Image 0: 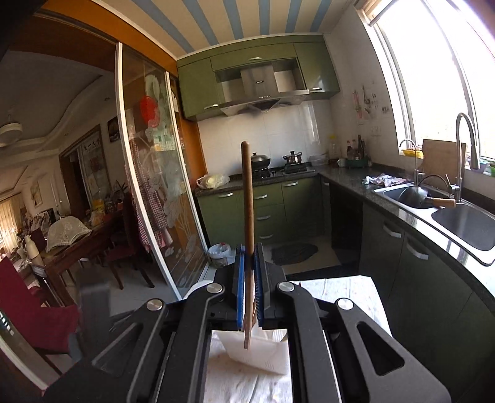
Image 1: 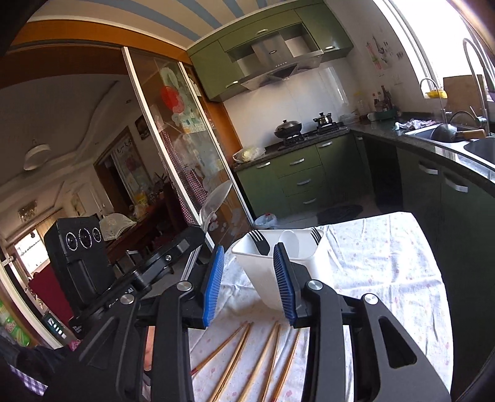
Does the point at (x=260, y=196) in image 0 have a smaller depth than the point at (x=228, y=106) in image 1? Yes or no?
Yes
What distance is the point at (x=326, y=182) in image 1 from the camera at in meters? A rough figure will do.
1.8 m
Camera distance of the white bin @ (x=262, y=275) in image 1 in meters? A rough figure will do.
0.3 m
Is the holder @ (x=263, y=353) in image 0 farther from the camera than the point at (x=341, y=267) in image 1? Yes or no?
No
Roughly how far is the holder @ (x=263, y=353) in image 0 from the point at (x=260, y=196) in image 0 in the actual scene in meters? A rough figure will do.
1.7 m
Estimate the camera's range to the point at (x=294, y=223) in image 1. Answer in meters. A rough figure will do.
2.0 m
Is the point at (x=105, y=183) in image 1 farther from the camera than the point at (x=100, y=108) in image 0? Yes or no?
Yes
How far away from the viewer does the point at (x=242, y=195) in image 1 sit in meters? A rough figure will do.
2.1 m
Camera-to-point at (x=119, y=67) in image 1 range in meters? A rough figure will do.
1.0 m
